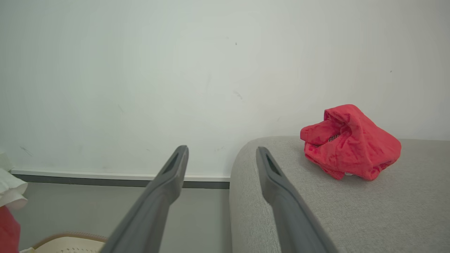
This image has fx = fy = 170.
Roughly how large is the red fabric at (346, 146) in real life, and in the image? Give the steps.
Physical span ≈ 12.7 cm
Endpoints: (326, 172), (369, 119)
Span in the image = √((369 − 326)² + (172 − 119)²) = 68 px
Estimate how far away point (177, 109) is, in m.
0.638
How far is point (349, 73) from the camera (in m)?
0.581
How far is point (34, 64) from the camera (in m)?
0.561
